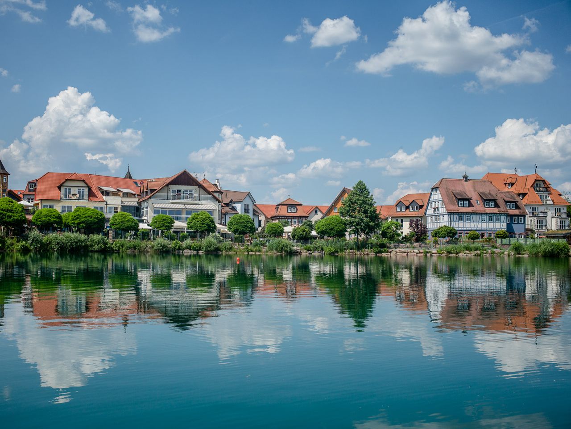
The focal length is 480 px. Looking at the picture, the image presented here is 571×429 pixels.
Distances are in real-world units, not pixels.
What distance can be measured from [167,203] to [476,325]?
59.4m

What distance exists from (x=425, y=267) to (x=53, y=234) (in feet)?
126

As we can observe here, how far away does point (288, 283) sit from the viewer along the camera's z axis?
26094 millimetres

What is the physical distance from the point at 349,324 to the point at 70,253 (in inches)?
1754

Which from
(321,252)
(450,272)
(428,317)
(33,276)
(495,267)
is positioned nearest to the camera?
(428,317)

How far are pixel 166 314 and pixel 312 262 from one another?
30.9 metres

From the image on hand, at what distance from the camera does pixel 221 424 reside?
287 inches

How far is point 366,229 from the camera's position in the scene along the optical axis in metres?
65.1

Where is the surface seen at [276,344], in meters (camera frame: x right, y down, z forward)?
(-0.22, 3.22, 11.84)

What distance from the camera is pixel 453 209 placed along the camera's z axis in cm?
7112

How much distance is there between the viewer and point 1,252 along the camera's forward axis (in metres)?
47.7

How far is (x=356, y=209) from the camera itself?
6656cm

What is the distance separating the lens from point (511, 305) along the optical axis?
1786 cm

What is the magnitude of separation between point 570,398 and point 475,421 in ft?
7.47

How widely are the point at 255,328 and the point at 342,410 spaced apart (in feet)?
19.9

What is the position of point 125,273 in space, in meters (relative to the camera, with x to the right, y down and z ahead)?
(-9.89, 3.64, 29.47)

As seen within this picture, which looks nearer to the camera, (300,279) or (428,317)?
(428,317)

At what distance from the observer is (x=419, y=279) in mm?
27938

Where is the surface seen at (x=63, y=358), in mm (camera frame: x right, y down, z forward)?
(-4779, 3082, 10273)

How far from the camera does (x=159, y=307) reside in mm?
16891

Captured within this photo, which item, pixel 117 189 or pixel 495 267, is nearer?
pixel 495 267

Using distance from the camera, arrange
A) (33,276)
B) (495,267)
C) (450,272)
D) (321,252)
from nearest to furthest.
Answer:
1. (33,276)
2. (450,272)
3. (495,267)
4. (321,252)

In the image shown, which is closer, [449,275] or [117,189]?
[449,275]
